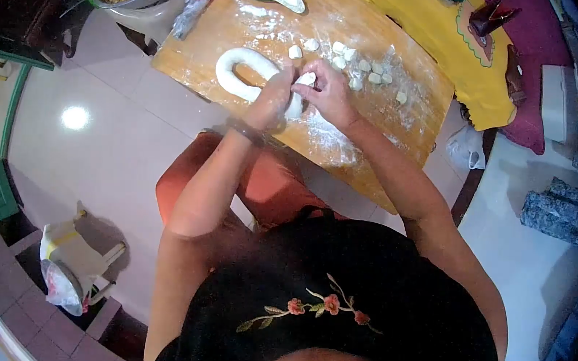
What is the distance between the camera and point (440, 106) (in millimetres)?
509

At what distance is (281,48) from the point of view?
41.7cm

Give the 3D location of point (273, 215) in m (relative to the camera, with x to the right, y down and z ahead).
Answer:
(-0.029, 0.067, 0.432)

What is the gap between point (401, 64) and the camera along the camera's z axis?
1.518 ft

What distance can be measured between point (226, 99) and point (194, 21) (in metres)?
0.203

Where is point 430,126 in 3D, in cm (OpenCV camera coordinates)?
(38.5, -14.4, 50.9)

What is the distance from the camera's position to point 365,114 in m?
0.470

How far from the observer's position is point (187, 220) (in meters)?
0.295

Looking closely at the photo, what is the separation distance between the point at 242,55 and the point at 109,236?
1.017 metres

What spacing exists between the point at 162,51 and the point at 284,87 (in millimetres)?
305

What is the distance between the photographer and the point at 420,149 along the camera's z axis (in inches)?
20.25

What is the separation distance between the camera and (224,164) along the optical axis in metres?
0.318

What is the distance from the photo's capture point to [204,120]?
0.832m

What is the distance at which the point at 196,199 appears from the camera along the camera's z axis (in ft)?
0.998

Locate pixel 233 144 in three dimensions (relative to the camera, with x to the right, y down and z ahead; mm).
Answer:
(-82, -54, 321)

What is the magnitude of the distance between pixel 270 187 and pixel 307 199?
8.9 cm
